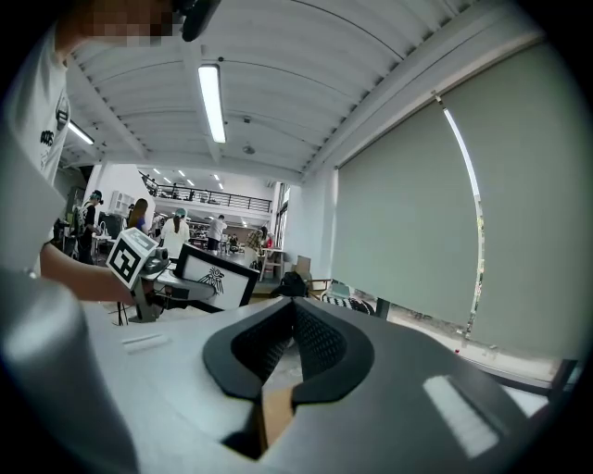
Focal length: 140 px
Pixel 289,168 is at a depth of 124.3 inches.
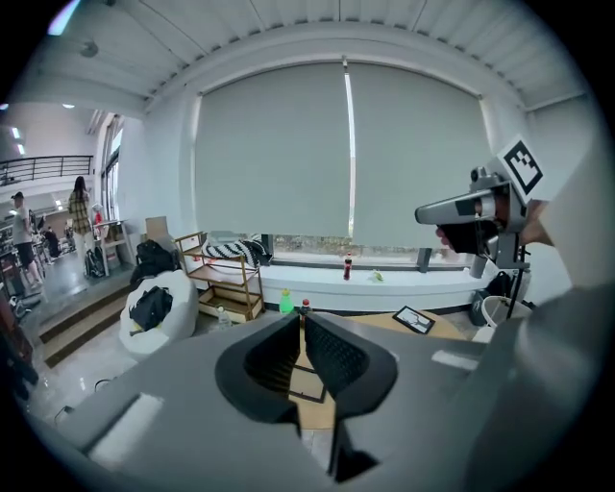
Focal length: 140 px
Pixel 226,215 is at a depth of 57.7 inches.
